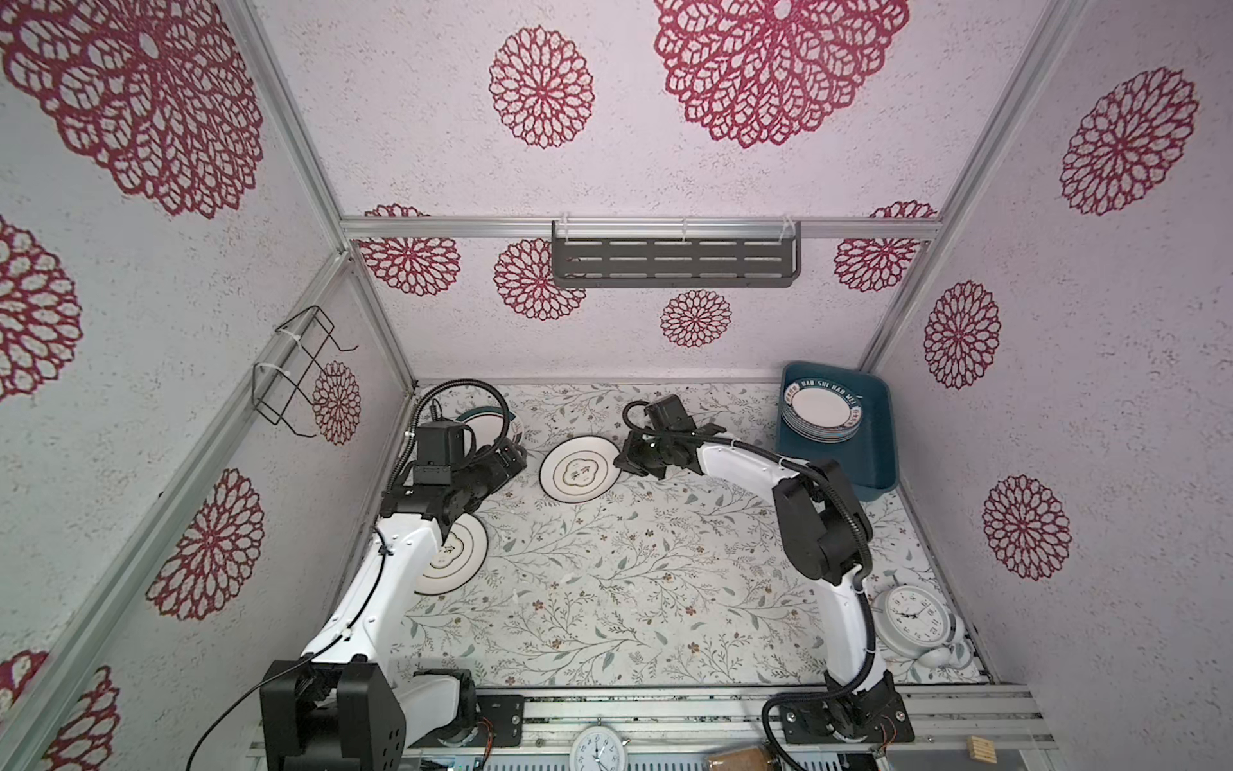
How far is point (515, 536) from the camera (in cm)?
96.9
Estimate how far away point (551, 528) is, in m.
0.98
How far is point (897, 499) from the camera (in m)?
1.03
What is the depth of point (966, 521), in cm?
92.3
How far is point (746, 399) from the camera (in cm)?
121.2
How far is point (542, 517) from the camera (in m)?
0.99
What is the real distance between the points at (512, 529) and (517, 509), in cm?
4.8
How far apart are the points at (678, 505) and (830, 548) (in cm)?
46.0
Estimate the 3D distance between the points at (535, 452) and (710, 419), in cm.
43.1
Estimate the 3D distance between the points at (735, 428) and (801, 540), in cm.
60.0
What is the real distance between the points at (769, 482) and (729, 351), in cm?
68.4
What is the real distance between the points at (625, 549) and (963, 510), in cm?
66.8
